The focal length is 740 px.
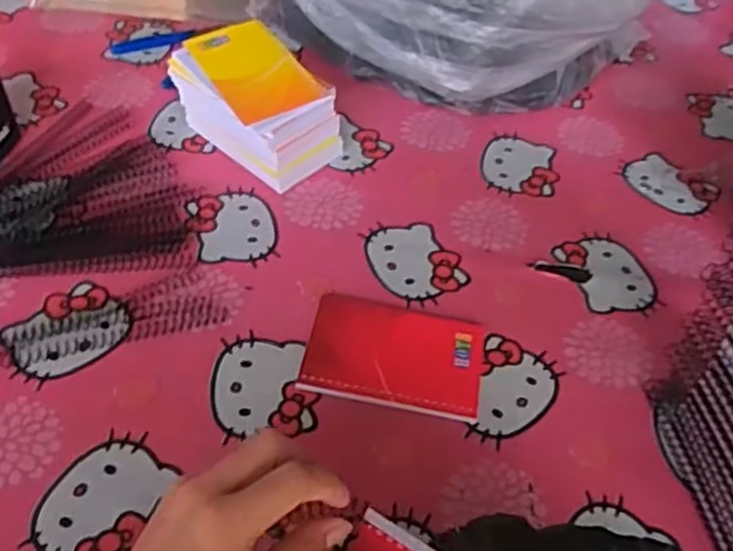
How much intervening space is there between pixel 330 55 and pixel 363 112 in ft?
0.316

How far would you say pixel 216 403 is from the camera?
53.2 cm

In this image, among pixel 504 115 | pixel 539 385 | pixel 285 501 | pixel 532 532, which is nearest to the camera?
pixel 285 501

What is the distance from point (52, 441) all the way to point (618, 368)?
41.3 centimetres

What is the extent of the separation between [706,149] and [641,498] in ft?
1.355

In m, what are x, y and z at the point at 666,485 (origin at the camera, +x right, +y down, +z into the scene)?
(0.207, 0.144, 0.520)

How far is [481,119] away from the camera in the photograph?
75.9 centimetres

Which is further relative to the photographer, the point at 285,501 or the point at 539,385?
the point at 539,385

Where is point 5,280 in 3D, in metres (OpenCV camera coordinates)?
(-0.284, 0.003, 0.587)

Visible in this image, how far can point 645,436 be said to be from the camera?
544 mm

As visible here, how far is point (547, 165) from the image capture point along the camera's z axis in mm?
723

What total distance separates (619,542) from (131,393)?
1.130 ft

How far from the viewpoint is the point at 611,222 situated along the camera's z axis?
682 mm

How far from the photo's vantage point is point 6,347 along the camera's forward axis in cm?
54.7

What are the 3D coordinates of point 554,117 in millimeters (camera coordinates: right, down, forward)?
(199, -167, 771)

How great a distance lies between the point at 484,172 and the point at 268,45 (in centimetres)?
23.8

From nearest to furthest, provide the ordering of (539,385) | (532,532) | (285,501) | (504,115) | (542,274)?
(285,501) < (532,532) < (539,385) < (542,274) < (504,115)

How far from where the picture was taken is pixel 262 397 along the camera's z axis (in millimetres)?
537

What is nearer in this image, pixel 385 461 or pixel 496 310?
pixel 385 461

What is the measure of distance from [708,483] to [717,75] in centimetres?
55.5

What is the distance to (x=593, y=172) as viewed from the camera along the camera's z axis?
0.722 meters

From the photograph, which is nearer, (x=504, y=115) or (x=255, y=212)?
(x=255, y=212)

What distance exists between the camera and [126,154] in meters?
0.691
